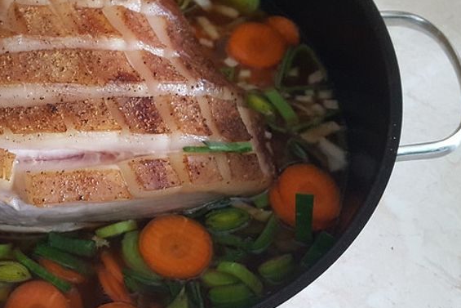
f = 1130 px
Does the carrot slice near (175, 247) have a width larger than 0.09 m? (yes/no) no
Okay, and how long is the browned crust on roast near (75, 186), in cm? 4.8 cm
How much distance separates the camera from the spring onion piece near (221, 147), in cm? 56.1 cm
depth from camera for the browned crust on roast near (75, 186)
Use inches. 21.3 in
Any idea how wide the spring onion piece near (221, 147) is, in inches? 0.2 in
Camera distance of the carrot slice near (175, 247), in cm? 56.0 cm
